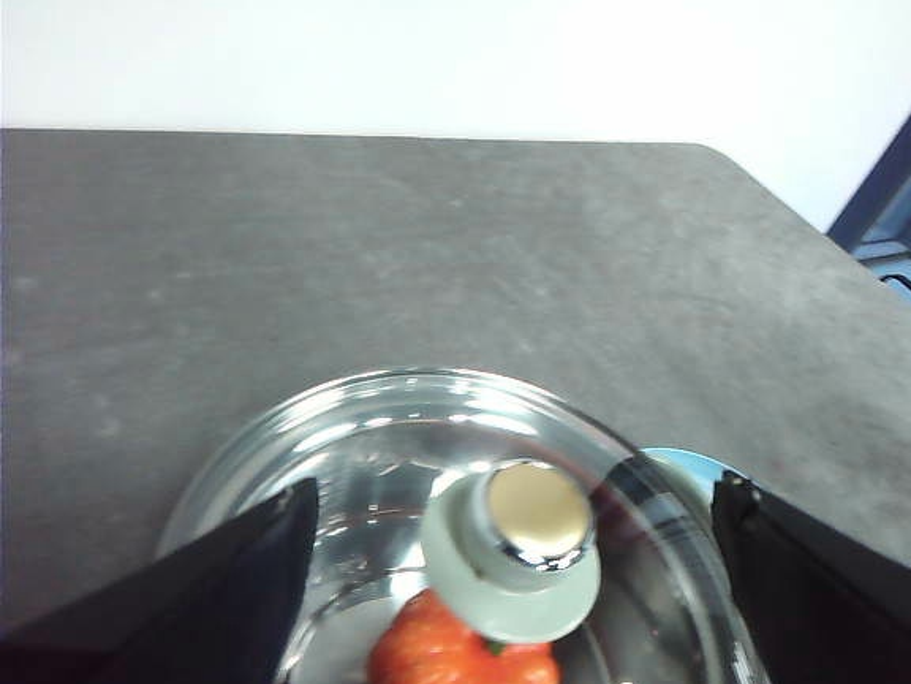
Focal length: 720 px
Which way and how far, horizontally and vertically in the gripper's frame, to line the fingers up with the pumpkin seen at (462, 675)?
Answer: Left by 0.021 meters; down by 0.140 meters.
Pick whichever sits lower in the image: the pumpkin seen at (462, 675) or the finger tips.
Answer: The pumpkin seen at (462, 675).
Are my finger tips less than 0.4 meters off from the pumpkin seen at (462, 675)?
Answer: Yes.
